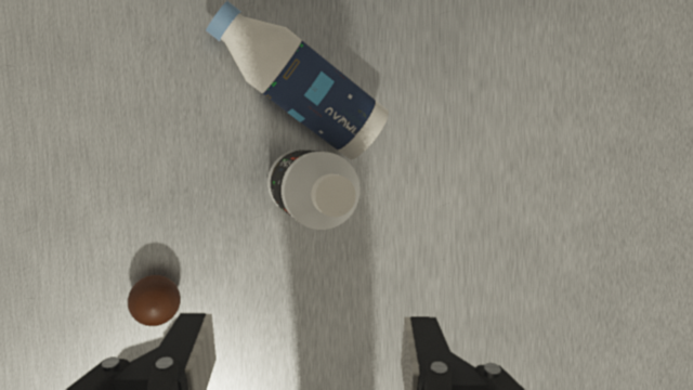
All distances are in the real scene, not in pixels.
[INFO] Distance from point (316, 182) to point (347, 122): 0.086 m
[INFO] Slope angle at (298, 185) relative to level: 55 degrees
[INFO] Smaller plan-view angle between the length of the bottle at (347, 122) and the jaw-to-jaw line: 35 degrees
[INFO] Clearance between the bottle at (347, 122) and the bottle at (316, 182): 0.011 m
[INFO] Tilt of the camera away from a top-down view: 18 degrees
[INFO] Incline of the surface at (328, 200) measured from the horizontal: 0 degrees
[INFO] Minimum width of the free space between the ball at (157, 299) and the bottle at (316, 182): 0.110 m
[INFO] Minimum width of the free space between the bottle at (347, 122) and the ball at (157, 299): 0.174 m
